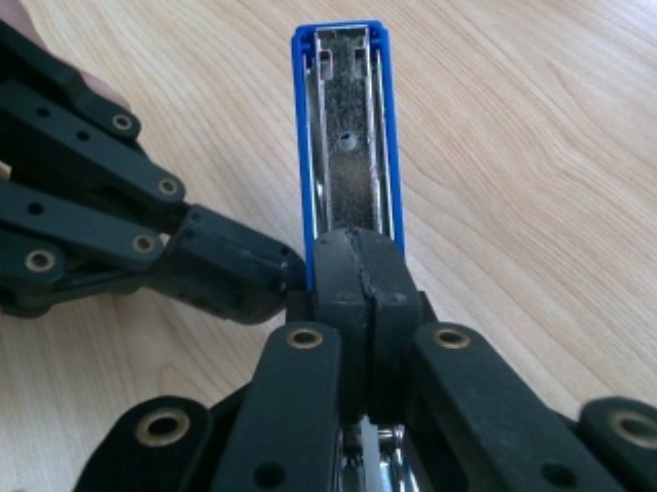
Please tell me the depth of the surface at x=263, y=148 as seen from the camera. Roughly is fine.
20cm

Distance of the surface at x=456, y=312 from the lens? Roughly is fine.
16cm

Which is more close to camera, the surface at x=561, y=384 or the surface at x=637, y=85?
the surface at x=561, y=384

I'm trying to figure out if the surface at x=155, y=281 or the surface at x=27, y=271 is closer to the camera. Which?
the surface at x=27, y=271

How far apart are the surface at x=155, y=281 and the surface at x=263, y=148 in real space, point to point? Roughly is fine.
10cm

